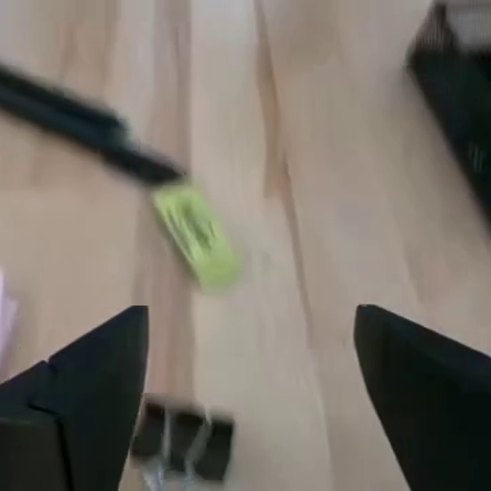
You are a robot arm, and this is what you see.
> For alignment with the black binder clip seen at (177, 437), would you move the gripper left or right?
Left!
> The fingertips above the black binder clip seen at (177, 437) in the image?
Yes.
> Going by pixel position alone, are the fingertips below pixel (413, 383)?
No.
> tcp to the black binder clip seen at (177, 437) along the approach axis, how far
Looks like 19 millimeters.
